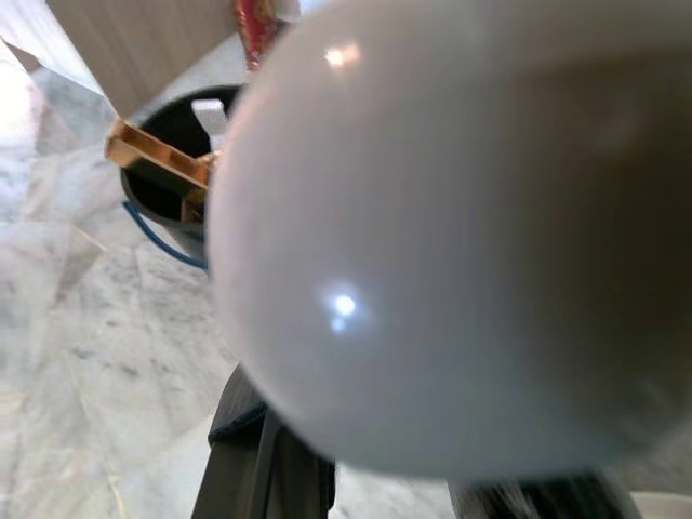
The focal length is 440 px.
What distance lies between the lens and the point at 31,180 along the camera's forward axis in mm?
1046

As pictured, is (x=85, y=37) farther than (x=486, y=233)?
Yes

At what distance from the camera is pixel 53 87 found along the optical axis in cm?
122.4

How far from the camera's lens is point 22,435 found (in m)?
0.748

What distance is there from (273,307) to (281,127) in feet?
0.103

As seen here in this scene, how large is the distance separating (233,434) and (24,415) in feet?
2.999

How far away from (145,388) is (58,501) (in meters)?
0.199

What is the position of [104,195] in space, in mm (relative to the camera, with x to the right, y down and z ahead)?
(-561, -146, 1007)

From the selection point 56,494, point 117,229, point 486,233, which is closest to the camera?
point 486,233

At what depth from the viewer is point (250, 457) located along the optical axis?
0.232 ft

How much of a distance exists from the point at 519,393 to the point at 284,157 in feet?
0.159

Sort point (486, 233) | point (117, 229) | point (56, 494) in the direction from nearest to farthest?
point (486, 233) → point (56, 494) → point (117, 229)

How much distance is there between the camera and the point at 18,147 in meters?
1.107

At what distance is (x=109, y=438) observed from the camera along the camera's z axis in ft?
2.413

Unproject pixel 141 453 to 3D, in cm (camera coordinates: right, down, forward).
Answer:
(-34.1, 32.0, 72.0)

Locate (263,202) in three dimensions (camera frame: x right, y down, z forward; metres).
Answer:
(-0.014, -0.009, 0.073)

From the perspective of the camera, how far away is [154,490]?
692 mm

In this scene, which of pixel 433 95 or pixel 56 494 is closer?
pixel 433 95

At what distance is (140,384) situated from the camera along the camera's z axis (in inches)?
30.72

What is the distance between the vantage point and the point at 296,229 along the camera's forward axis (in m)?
0.070

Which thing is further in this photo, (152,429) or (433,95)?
(152,429)

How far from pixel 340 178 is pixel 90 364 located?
90.2 cm
